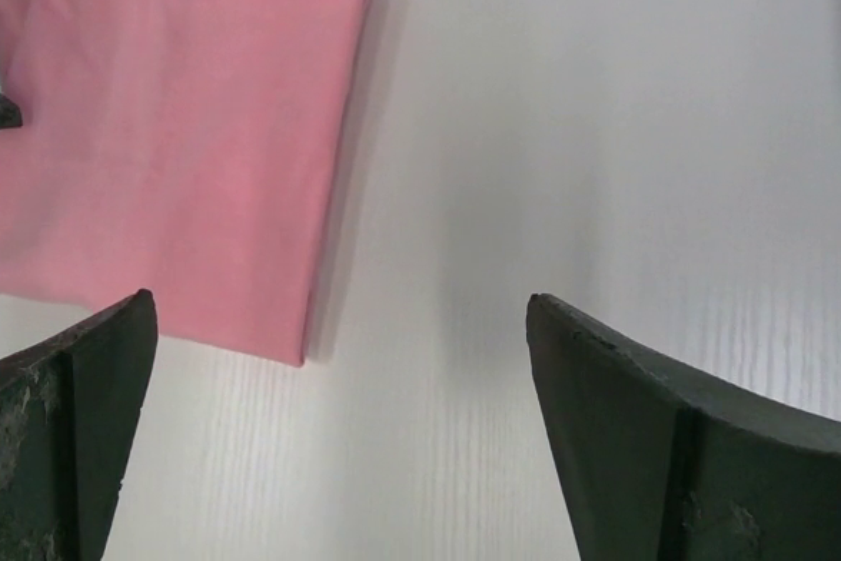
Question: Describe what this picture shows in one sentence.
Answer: Pink fabric lies on a pale, faintly ridged surface, with parts of a dark gripper in view.

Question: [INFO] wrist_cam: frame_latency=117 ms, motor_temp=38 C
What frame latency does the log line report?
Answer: 117 ms

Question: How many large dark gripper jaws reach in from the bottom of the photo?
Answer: There are two.

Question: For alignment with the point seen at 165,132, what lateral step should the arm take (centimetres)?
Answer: left: 10.4cm

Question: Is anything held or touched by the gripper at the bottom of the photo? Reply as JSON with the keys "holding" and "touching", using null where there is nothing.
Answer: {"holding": null, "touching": null}

